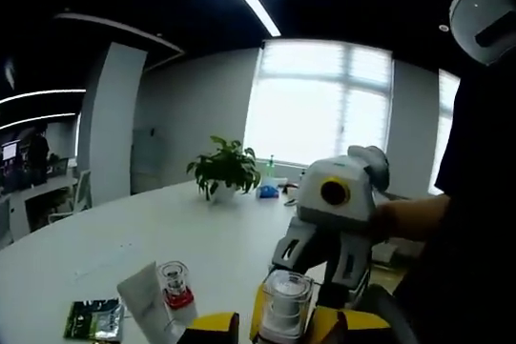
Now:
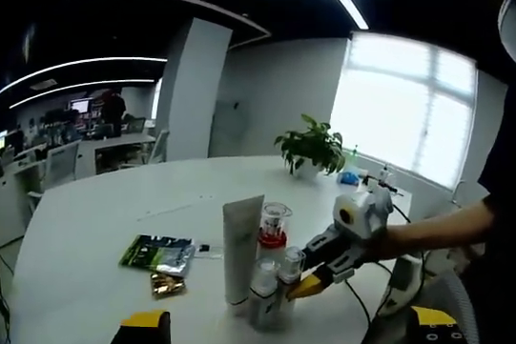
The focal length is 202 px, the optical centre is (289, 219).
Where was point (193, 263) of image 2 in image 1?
[124, 324]
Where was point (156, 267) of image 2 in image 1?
[95, 335]
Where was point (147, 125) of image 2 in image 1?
[70, 164]
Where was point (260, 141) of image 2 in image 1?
[178, 167]
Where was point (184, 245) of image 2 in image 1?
[113, 306]
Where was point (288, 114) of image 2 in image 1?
[202, 134]
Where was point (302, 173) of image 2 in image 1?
[219, 197]
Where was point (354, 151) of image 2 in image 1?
[270, 162]
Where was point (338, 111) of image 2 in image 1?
[252, 122]
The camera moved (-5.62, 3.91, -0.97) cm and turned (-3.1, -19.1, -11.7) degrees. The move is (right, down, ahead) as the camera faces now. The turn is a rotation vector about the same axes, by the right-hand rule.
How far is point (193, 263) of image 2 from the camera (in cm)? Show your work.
In image 1: (124, 324)
Lens distortion: too large to triangulate
Estimated depth: about 36.3 cm
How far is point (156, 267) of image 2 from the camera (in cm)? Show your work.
In image 1: (95, 335)
Lens distortion: too large to triangulate
Estimated depth: about 31.6 cm
